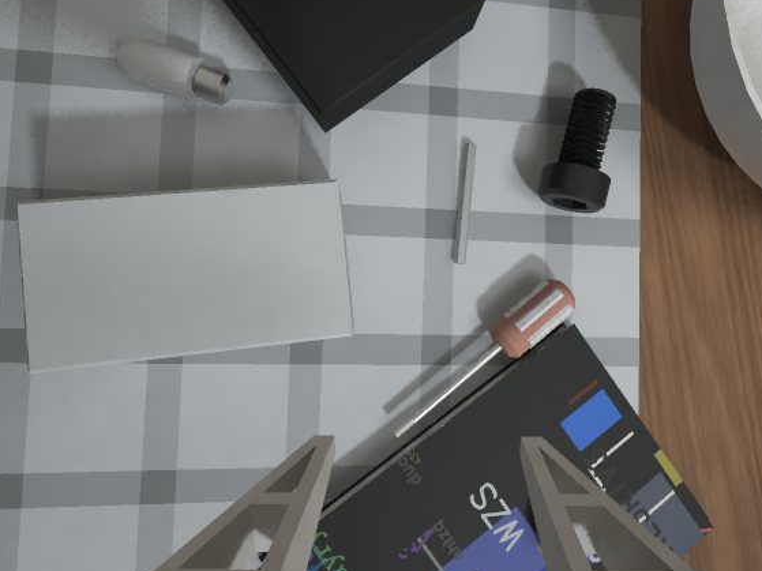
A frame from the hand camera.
**Question:** Find the gripper displacement, left-right and up-down in the camera view, that aligns it with pixel [450, 498].
[1] 0.9 cm right / 9.1 cm up
[2] 0.9 cm right / 9.1 cm down
**Answer:** [2] 0.9 cm right / 9.1 cm down

**Question:** So if I just push forward from here, do I pass within 2 cm of the screwdriver at [514, 334]?
[1] No
[2] Yes
**Answer:** [1] No

**Question:** from the fingertips, is the book under 8.9 cm away
[1] No
[2] Yes
**Answer:** [1] No

**Question:** I need to center on the block at [181, 273]. Shift left or right?
[1] left
[2] right
**Answer:** [1] left

**Question:** Is the box at [344, 11] located on the left relative to the gripper in this image?
[1] Yes
[2] No
**Answer:** [1] Yes

**Question:** Which direction along each gripper axis, and how far, to get the fingertips on the driver bit at [465, 203]?
[1] 1.7 cm right / 3.0 cm down / 14.2 cm forward
[2] 1.7 cm right / 3.0 cm up / 14.2 cm forward
**Answer:** [2] 1.7 cm right / 3.0 cm up / 14.2 cm forward

